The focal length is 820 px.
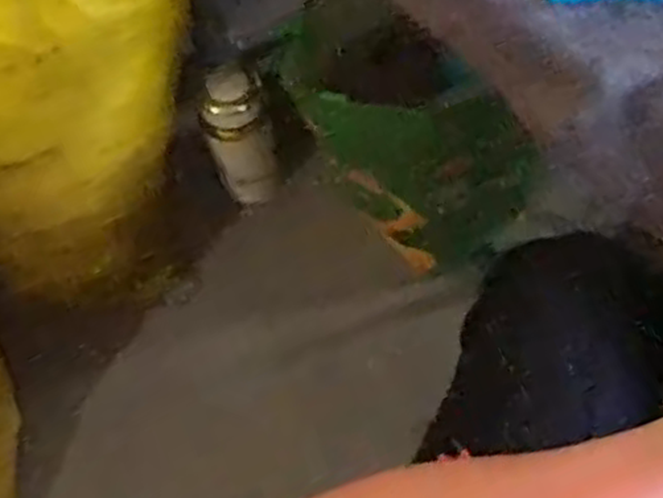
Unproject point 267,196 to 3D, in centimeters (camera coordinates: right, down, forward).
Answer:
(-7.3, -6.9, 101.0)

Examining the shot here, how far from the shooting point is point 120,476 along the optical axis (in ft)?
3.080

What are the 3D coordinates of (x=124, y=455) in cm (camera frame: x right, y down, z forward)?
(-21.0, 20.7, 94.1)

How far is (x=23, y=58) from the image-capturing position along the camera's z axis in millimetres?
660

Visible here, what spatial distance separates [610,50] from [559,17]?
3.5cm

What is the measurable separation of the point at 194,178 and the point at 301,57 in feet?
0.765

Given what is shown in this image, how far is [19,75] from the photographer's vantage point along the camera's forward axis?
679 mm

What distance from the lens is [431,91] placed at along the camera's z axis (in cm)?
81.2

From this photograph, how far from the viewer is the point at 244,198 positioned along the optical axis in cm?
101.2

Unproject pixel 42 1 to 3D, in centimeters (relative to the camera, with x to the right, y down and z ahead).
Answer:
(-21.0, -18.5, 61.6)

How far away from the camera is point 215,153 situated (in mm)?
989

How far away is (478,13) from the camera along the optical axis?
468 mm

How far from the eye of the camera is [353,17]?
2.601 ft

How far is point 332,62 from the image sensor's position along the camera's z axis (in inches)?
32.67
